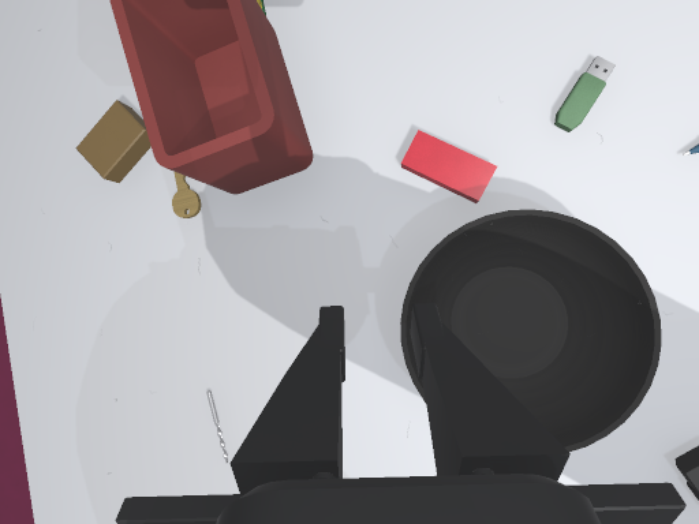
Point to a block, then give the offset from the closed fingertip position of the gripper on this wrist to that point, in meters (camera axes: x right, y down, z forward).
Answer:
(448, 167), offset (0.049, -0.080, 0.087)

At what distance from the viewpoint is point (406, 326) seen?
21.9 cm

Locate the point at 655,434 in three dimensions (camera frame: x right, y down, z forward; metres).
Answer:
(0.177, 0.100, 0.237)

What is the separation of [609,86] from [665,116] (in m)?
0.04

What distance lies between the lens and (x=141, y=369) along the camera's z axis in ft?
0.96

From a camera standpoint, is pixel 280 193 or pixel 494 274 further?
pixel 280 193

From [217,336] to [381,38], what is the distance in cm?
22.6

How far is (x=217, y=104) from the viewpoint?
0.28 m

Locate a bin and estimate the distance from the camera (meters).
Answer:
(213, 90), 0.282 meters

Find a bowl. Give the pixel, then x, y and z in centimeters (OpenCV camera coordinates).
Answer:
[545, 317], at (11.7, 3.3, 24.4)

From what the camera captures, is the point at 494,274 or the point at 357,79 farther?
the point at 357,79

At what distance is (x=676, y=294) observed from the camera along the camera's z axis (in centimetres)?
23.6

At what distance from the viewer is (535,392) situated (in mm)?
237

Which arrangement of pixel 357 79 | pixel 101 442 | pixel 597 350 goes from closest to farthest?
pixel 597 350 < pixel 357 79 < pixel 101 442

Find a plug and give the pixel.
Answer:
(583, 94)

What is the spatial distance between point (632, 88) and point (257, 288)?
0.26 meters

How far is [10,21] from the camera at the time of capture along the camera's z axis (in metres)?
0.31

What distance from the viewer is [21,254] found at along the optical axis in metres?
0.31

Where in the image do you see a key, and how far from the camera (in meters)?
[184, 198], 0.284 meters

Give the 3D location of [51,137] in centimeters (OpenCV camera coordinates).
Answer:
(-22.3, -9.3, 30.7)

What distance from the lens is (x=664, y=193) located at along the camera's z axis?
238 mm

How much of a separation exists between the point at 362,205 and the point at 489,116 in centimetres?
9.6
